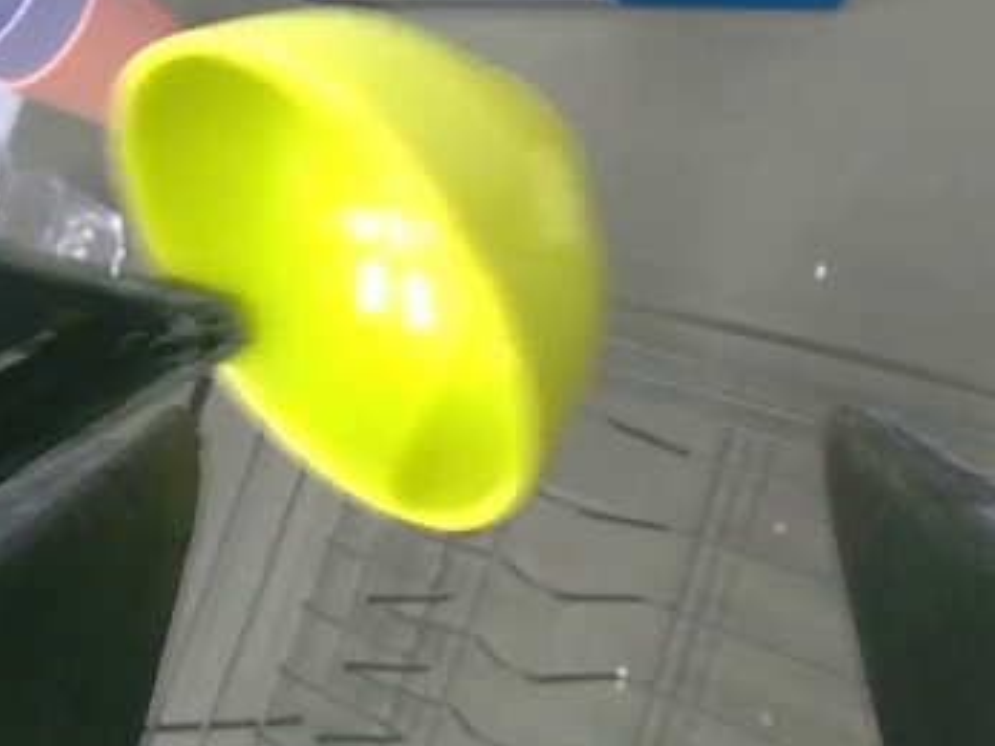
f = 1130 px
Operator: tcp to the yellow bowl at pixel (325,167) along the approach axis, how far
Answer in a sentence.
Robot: Along the gripper's pointing direction, the yellow bowl lies ahead of the fingertips by 10.3 centimetres.
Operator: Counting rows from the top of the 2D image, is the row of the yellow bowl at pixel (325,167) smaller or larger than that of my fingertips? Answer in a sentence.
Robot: The row number is smaller for the yellow bowl at pixel (325,167).
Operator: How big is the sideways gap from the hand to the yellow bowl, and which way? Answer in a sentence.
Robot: The side offset from the fingertips to the yellow bowl works out to 4.4 centimetres to the left.
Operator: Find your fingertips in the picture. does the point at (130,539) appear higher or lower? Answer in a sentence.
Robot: The point at (130,539) is lower in the picture.
